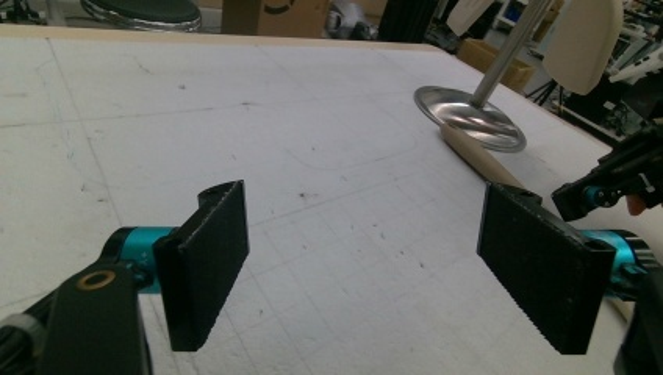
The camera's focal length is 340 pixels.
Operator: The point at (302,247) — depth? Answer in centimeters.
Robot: 19.9 centimeters
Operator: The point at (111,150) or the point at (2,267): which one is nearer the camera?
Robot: the point at (2,267)
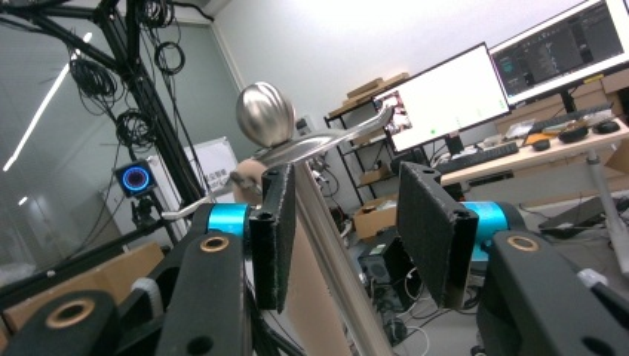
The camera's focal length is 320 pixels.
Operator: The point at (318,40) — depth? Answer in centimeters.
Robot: 317.8 centimeters
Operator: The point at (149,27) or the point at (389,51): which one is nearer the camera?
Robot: the point at (149,27)
